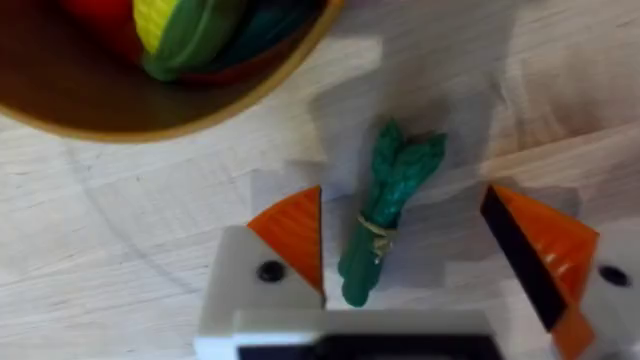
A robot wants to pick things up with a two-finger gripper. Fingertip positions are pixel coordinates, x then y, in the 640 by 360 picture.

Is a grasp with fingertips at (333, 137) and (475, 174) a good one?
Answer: Yes

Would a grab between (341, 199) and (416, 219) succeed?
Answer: Yes

